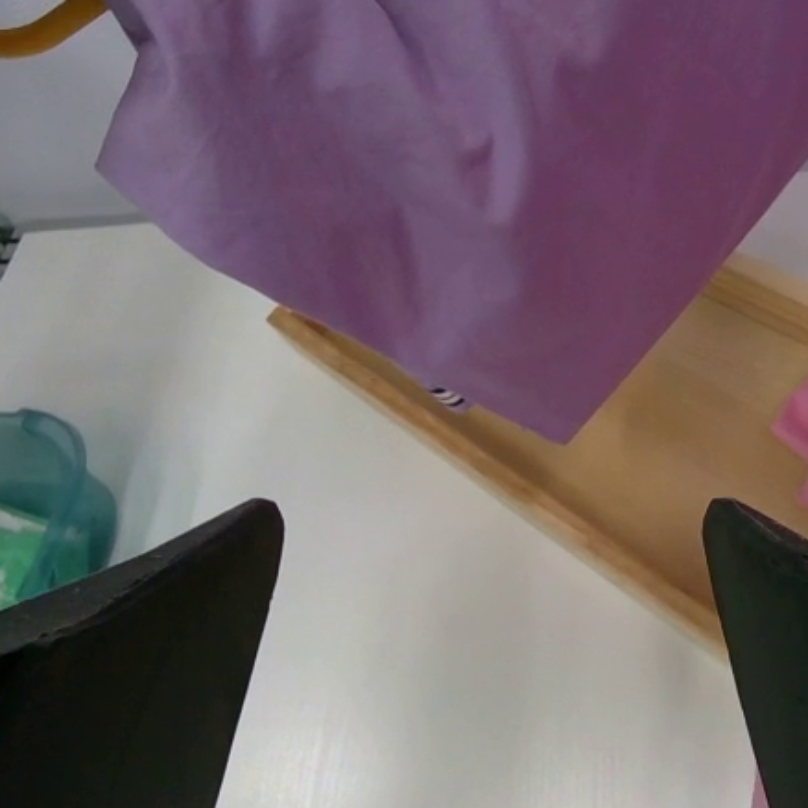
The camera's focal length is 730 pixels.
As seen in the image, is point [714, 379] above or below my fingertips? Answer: above
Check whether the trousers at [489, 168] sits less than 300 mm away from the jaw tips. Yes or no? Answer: yes
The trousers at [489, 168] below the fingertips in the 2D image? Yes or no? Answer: no
